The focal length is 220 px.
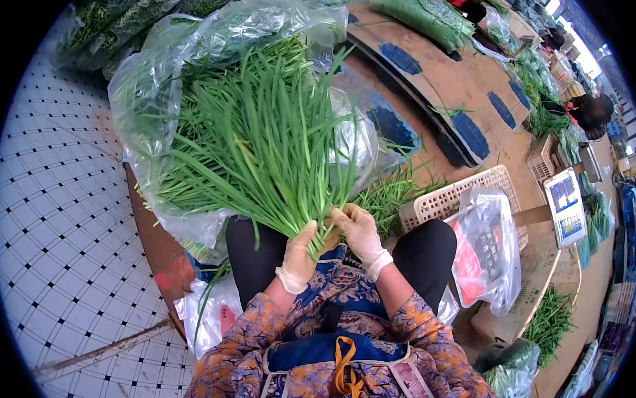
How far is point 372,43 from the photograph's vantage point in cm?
80.5

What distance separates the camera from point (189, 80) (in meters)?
0.387

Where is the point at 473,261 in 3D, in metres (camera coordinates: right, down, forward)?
(0.477, 0.183, 0.519)

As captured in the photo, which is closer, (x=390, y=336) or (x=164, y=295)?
(x=390, y=336)

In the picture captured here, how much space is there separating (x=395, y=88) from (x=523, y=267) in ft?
3.489

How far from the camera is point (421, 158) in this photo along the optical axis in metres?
0.899

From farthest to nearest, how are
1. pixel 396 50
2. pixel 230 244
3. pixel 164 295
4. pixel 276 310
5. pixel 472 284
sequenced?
pixel 396 50 → pixel 164 295 → pixel 472 284 → pixel 230 244 → pixel 276 310

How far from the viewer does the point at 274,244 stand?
1.423ft

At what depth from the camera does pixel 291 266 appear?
36.2 cm

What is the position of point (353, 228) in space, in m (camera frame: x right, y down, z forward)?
(0.060, 0.050, 0.357)

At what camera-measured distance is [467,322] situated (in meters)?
0.727

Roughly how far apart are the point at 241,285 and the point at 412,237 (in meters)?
0.402

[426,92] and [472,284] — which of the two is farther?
[426,92]

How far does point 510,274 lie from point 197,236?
0.769m

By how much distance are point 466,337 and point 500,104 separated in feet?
4.077

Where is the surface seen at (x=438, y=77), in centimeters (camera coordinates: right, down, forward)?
(55.5, -58.6, 78.6)

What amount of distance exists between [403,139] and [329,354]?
805 mm

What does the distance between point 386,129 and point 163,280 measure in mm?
1221

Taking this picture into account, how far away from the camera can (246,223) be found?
0.423 m

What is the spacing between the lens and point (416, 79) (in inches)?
30.11

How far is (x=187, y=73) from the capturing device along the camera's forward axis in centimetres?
36.0

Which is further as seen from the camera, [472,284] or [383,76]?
[383,76]

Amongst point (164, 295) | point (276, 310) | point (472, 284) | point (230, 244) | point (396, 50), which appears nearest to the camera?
point (276, 310)
